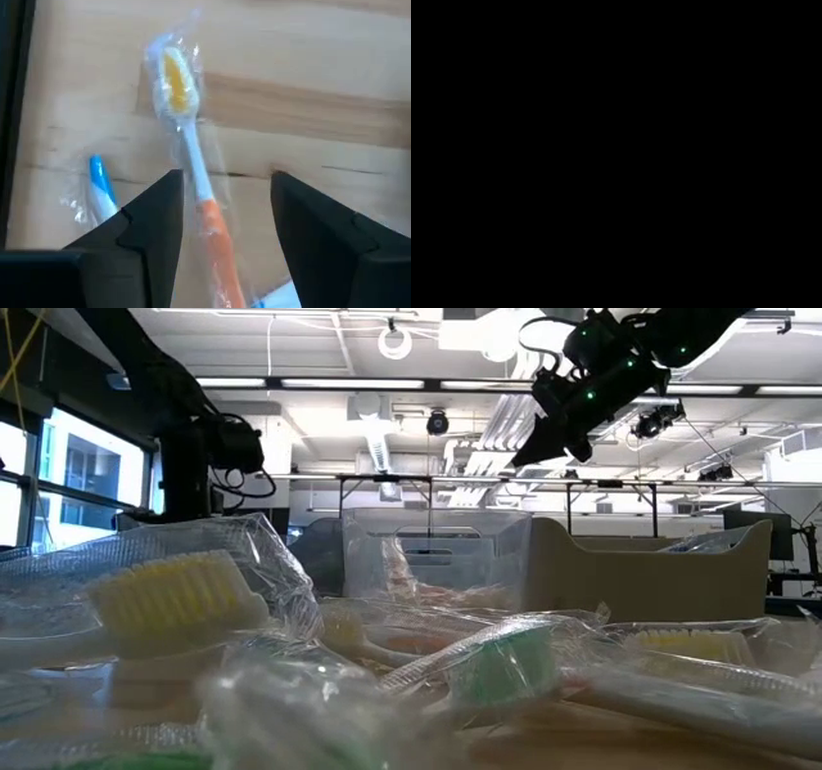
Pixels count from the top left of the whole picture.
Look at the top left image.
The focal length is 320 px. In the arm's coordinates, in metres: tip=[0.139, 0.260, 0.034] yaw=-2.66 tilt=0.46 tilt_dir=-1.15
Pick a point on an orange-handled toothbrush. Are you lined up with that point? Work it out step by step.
Orange-handled toothbrush: pixel (193, 164)
Spot straight below the gripper: (219, 185)
Gap right in the picture ≈ -0.010 m
Gap up in the picture ≈ 0.009 m
Picture right, in the arm's axes = (cos(yaw), sin(yaw)) = (cos(-2.66), sin(-2.66)) = (-0.886, -0.463)
Picture up, in the arm's axes = (-sin(yaw), cos(yaw)) = (0.463, -0.886)
Move = gap right × picture right + gap up × picture up = -0.010 × (-0.886, -0.463) + 0.009 × (0.463, -0.886) = (0.013, -0.003) m
New position = tip + move = (0.139, 0.260) + (0.013, -0.003) = (0.152, 0.257) m
Length of the move = √(0.013² + (-0.003)²) = 0.013 m
Lined up (within 0.02 m)? 0.013 < 0.02, so yes
